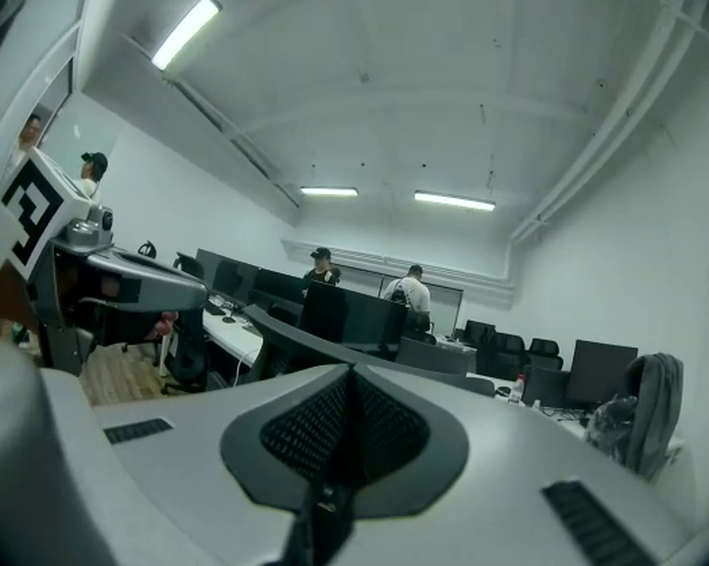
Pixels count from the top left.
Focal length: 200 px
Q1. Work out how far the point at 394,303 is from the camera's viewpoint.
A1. 1.21 meters

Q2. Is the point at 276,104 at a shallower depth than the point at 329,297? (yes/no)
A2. no

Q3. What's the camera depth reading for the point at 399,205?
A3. 4.35 meters

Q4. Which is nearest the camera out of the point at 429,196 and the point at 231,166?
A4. the point at 429,196

